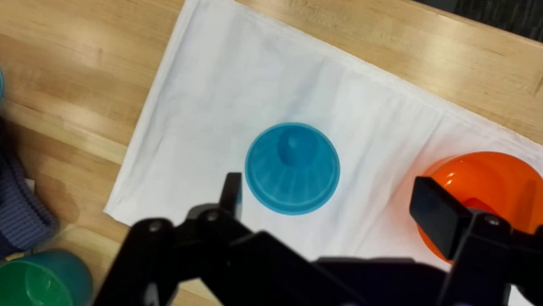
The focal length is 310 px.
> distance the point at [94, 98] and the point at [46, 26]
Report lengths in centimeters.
Straight line: 10.4 centimeters.
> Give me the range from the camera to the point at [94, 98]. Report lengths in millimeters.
Its depth is about 390 millimeters.
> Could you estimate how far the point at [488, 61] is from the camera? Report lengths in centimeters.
It's roughly 32.4 centimeters from the lens.
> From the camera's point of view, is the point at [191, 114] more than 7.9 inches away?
yep
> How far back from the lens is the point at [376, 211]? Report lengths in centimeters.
Looks like 36.3 centimeters.
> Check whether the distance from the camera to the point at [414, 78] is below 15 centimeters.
nope
